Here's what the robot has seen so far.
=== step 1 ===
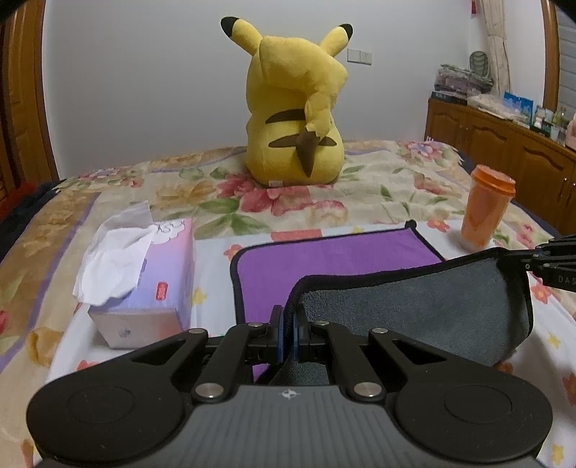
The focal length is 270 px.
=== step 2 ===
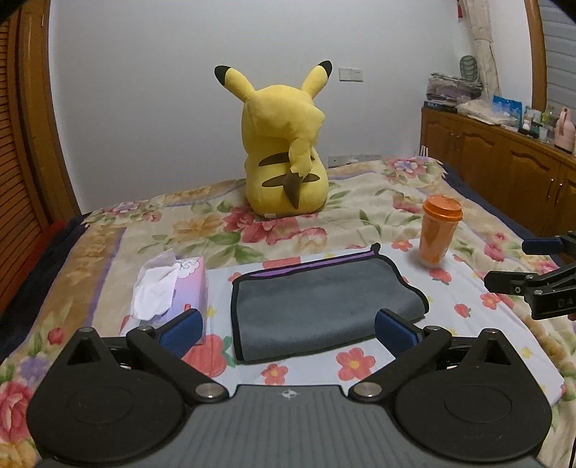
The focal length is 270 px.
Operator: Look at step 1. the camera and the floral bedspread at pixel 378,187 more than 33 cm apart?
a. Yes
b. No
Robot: a. Yes
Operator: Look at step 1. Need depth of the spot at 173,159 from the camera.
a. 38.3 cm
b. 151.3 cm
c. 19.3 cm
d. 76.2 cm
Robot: d. 76.2 cm
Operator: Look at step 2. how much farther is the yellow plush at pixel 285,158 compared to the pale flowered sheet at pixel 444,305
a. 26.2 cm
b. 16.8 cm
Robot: a. 26.2 cm
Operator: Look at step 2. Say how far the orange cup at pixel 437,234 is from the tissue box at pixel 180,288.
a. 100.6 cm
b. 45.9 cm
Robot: b. 45.9 cm
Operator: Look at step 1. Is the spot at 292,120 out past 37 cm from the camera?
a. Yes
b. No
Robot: a. Yes
